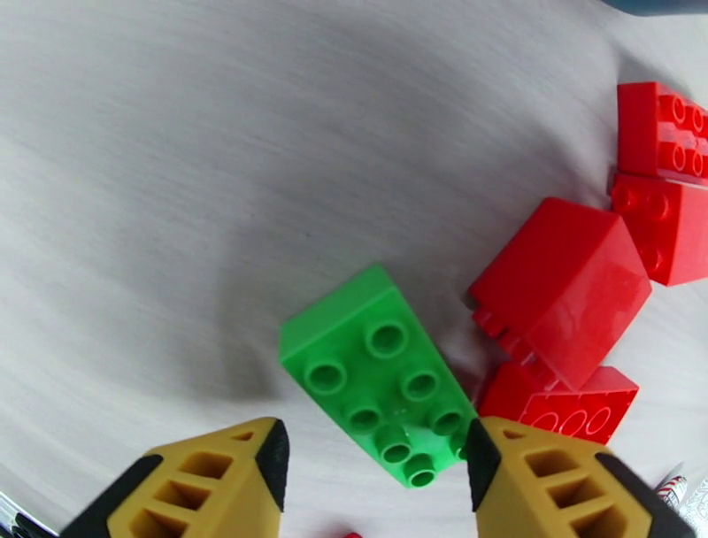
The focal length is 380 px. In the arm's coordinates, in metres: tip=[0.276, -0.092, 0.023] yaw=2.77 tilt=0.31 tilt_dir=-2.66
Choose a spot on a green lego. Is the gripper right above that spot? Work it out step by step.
Green lego: at (357, 349)
Spot straight below the gripper: (374, 443)
Gap right in the image ≈ -0.004 m
Gap up in the image ≈ 0.030 m
Image right, in the arm's axes = (cos(yaw), sin(yaw)) = (cos(2.77), sin(2.77)) = (-0.932, 0.363)
Image up, in the arm's axes = (-sin(yaw), cos(yaw)) = (-0.363, -0.932)
Move = gap right × image right + gap up × image up = -0.004 × (-0.932, 0.363) + 0.030 × (-0.363, -0.932) = (-0.007, -0.029) m
New position = tip + move = (0.276, -0.092) + (-0.007, -0.029) = (0.269, -0.121) m
Length of the move = √((-0.007)² + (-0.029)²) = 0.030 m
Lined up (within 0.02 m)? 0.030 ≥ 0.02, so no
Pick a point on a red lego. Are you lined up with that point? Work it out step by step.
Red lego: at (665, 213)
Spot straight below the gripper: (374, 443)
Gap right in the image ≈ 0.087 m
Gap up in the image ≈ 0.063 m
Image right, in the arm's axes = (cos(yaw), sin(yaw)) = (cos(2.77), sin(2.77)) = (-0.932, 0.363)
Image up, in the arm's axes = (-sin(yaw), cos(yaw)) = (-0.363, -0.932)
Move = gap right × image right + gap up × image up = 0.087 × (-0.932, 0.363) + 0.063 × (-0.363, -0.932) = (-0.104, -0.027) m
New position = tip + move = (0.276, -0.092) + (-0.104, -0.027) = (0.172, -0.119) m
Length of the move = √((-0.104)² + (-0.027)²) = 0.107 m
Lined up (within 0.02 m)? 0.107 ≥ 0.02, so no
